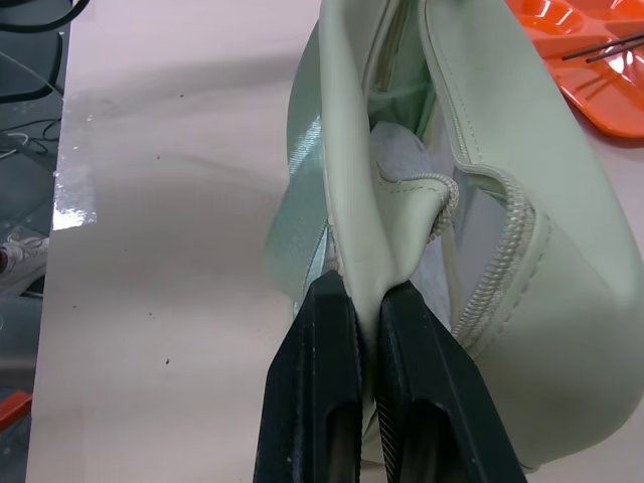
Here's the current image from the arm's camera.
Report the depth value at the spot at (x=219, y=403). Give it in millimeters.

about 203 mm

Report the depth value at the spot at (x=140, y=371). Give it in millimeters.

about 211 mm

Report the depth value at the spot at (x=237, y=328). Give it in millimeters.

about 229 mm

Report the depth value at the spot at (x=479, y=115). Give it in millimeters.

about 118 mm

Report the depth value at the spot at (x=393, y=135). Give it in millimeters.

about 156 mm

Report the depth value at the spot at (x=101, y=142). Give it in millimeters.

about 328 mm

